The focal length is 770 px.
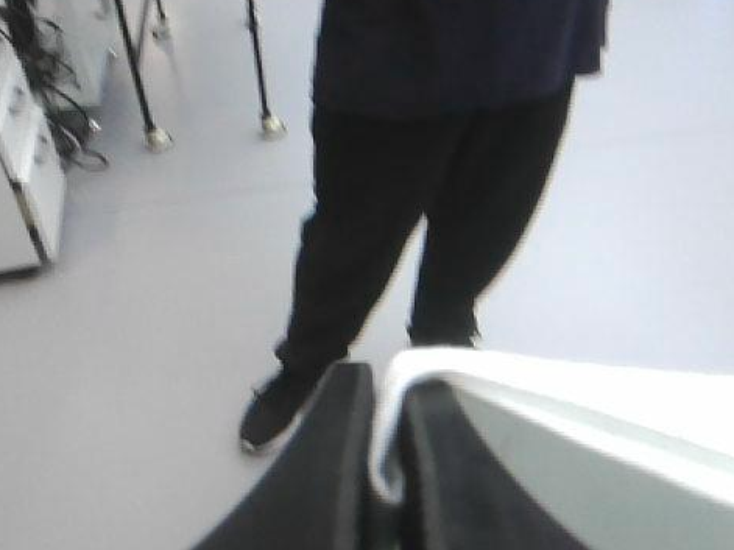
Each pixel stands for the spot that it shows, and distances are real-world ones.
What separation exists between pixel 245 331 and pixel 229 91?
4.131 ft

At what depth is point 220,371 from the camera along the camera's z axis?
1.67 metres

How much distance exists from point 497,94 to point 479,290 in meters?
0.53

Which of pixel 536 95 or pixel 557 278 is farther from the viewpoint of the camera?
pixel 557 278

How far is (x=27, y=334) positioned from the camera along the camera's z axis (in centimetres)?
180.3

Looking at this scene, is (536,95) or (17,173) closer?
(536,95)

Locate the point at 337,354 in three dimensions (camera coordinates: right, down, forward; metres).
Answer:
(-0.053, 0.141, 1.392)

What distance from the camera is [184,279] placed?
75.61 inches

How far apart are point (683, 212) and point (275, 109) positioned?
135.1cm

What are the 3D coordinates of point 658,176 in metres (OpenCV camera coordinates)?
(0.783, -0.265, 2.049)

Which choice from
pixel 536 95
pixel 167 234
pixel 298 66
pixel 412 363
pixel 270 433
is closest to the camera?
pixel 412 363

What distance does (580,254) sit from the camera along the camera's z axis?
1816 mm

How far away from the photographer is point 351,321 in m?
1.29

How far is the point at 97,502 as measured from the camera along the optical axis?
1.44 meters

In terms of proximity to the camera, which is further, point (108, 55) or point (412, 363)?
point (108, 55)

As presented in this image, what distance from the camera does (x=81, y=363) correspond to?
1.72 m

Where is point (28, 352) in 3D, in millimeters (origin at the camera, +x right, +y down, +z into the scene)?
(-748, 170, 1756)

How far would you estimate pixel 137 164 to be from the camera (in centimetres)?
236.1

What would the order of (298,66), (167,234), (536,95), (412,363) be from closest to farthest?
(412,363) < (536,95) < (167,234) < (298,66)

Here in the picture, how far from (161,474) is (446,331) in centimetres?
59.1

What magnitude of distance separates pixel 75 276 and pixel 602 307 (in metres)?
1.27

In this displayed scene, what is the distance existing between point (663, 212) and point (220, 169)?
1260 mm

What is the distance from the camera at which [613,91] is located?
244.5cm
